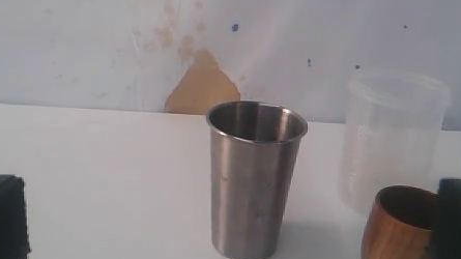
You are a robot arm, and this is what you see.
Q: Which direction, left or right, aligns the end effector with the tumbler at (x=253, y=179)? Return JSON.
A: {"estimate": "right"}
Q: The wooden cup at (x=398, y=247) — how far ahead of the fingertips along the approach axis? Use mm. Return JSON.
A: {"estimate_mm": 218}
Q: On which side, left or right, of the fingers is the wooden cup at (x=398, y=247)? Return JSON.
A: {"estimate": "right"}
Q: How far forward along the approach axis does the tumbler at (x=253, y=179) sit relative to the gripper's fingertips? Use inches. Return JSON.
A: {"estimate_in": 10.0}
